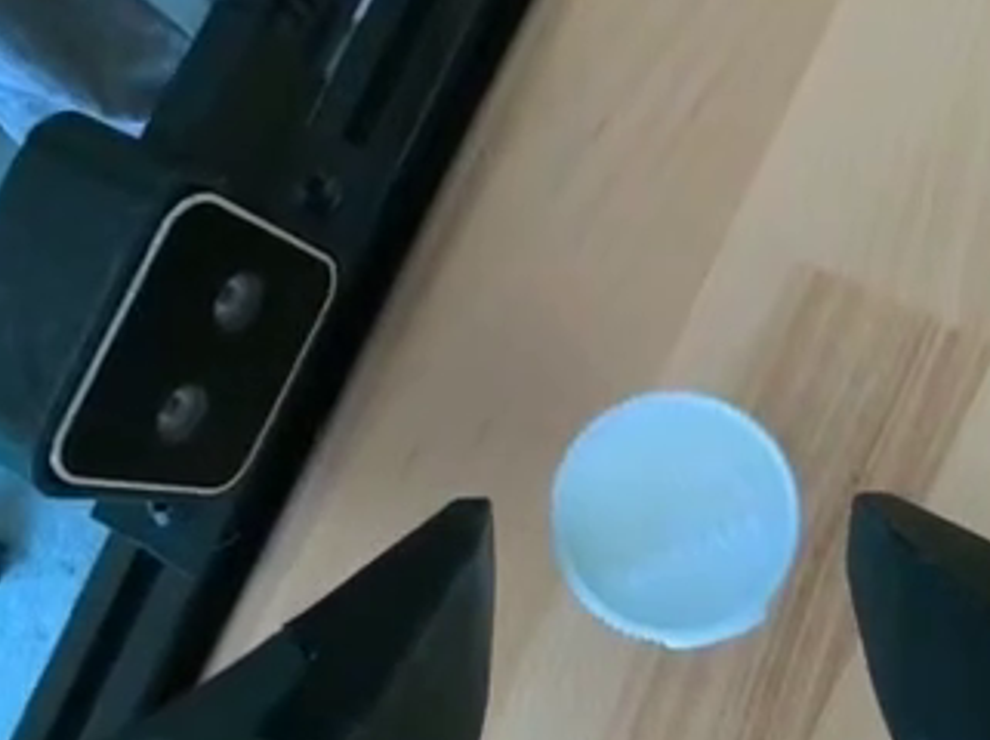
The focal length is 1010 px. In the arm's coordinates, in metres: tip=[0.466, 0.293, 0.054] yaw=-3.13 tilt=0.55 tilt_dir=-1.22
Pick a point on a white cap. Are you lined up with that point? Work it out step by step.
White cap: at (676, 519)
Where the gripper would land: (680, 545)
Error right in the image ≈ 0.000 m
Error up in the image ≈ 0.002 m
Image right, in the arm's axes = (cos(yaw), sin(yaw)) = (cos(-3.13), sin(-3.13)) = (-1.000, -0.012)
Image up, in the arm's axes = (-sin(yaw), cos(yaw)) = (0.012, -1.000)
Move = error right × image right + error up × image up = 0.000 × (-1.000, -0.012) + 0.002 × (0.012, -1.000) = (0.000, -0.002) m
Target = tip + move = (0.466, 0.293) + (0.000, -0.002) = (0.466, 0.291) m
Length of the move = √(0.000² + (-0.002)²) = 0.002 m
Lined up (within 0.02 m)? 0.002 < 0.02, so yes
